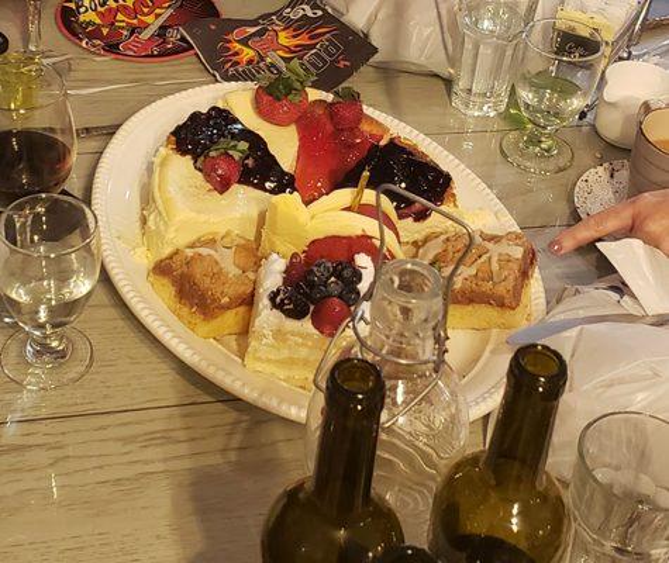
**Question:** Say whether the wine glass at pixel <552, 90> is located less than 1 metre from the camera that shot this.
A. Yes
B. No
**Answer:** B. No

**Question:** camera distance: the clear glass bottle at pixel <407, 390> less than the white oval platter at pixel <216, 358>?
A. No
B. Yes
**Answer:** B. Yes

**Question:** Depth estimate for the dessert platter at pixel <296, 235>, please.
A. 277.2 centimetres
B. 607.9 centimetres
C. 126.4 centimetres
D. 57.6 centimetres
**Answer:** C. 126.4 centimetres

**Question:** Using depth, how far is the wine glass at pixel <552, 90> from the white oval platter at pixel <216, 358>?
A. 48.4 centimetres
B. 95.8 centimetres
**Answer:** A. 48.4 centimetres

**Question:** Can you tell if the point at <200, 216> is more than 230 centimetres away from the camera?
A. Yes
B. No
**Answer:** B. No

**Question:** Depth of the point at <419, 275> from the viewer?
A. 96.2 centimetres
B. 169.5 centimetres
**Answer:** A. 96.2 centimetres

